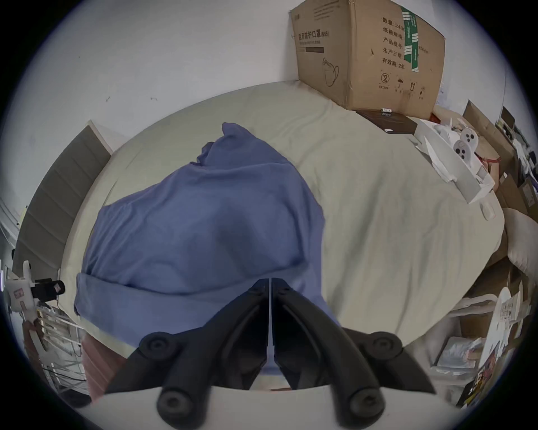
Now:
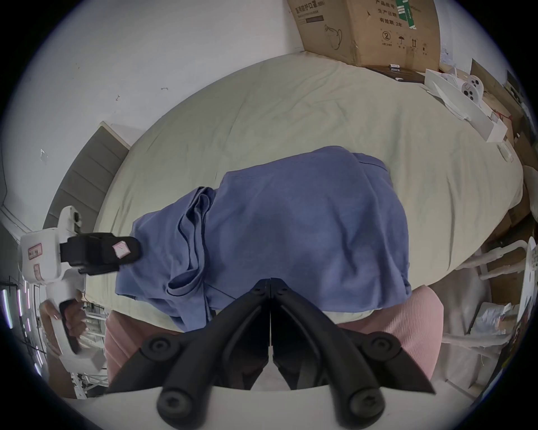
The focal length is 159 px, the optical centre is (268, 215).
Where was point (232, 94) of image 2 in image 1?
[214, 127]
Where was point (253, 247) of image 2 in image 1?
hidden
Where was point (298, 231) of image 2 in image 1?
hidden
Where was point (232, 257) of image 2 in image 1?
hidden
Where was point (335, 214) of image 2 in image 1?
hidden
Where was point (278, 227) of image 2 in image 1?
hidden
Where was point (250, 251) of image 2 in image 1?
hidden
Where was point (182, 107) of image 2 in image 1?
[166, 124]
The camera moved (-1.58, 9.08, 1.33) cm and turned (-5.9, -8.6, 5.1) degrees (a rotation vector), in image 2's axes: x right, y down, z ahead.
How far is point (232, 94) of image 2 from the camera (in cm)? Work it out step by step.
Match in image 1: (214, 127)
Lens distortion: too large to triangulate
Depth by eye ≈ 43.4 cm
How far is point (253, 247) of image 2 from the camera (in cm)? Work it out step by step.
Match in image 1: hidden, so can't triangulate
Depth by eye ≈ 15.3 cm
